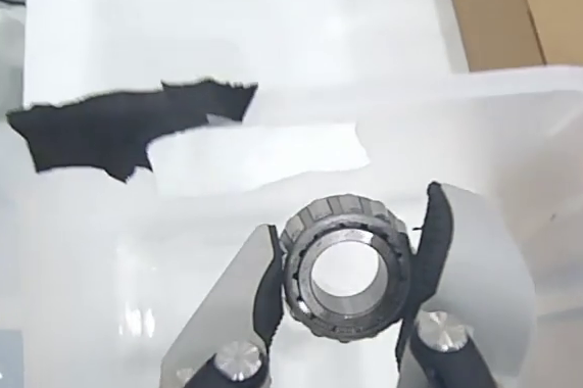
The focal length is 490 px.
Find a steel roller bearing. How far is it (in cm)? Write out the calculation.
Pixel: (337, 219)
Endpoints: (343, 195), (351, 340)
Size in pixels = √((351 - 343)² + (340 - 195)²) = 145 px
Physical size ≈ 3.7 cm
Depth = focal length × physical size / size in pixels = 490 × 3.7 / 145 = 12.5 cm
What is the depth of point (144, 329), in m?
0.214
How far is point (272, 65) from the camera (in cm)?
24.8
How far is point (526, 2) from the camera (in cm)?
18.9
